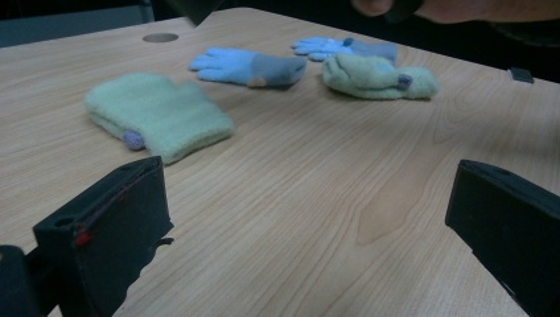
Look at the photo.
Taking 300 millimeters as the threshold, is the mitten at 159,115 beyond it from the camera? No.
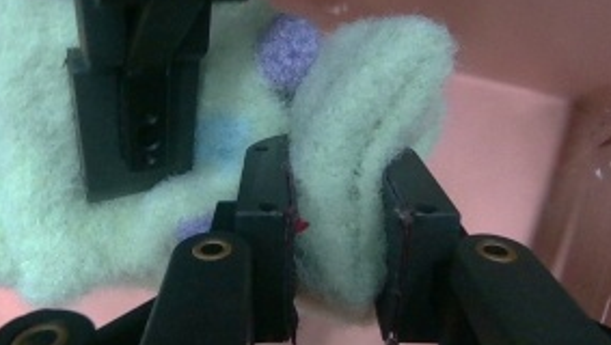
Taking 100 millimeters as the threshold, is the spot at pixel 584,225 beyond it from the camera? Yes.
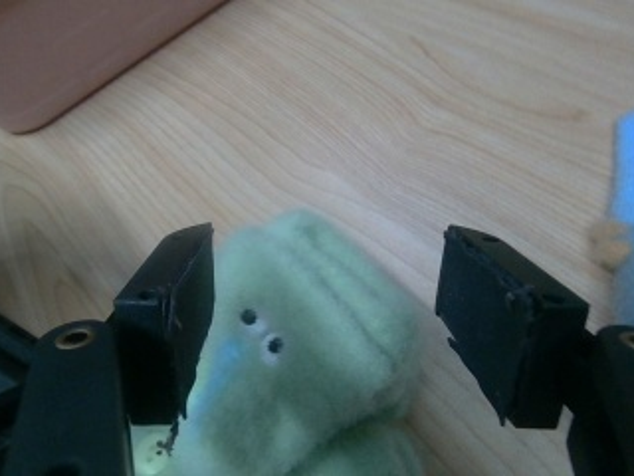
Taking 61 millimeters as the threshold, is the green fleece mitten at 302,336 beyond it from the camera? Yes.
